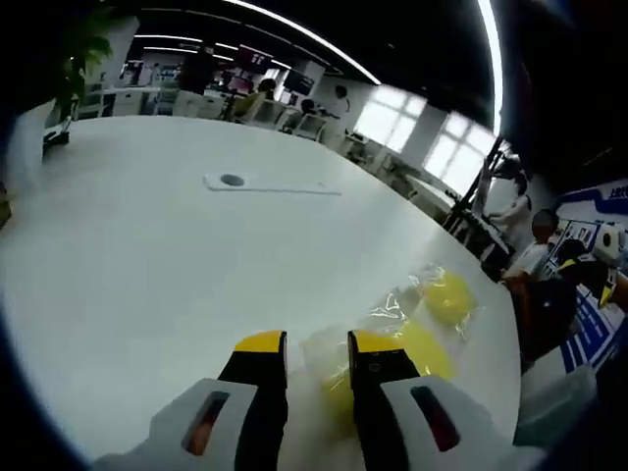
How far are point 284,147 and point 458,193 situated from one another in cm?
448.8

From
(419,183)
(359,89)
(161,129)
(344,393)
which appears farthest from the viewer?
(359,89)

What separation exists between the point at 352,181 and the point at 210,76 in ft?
7.74

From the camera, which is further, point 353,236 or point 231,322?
point 353,236

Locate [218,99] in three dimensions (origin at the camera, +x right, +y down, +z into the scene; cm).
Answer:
(-133.8, -182.8, 210.9)

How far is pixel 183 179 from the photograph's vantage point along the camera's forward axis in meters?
0.26

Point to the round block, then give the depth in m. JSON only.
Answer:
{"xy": [450, 298], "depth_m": 0.222}

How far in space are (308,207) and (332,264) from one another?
0.13 m

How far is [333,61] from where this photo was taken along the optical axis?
4.32 meters

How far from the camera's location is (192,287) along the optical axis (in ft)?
0.47

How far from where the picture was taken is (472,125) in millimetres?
3196

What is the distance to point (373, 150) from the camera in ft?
14.91

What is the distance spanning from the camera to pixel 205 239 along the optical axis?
18.9 centimetres

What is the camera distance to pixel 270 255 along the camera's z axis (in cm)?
21.3

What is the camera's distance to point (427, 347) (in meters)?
0.13

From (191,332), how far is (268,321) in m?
0.06

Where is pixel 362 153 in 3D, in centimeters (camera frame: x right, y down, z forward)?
(106.7, -197.5, 463.9)

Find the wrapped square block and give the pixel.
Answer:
[407, 351]

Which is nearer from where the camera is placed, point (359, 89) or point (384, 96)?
point (384, 96)
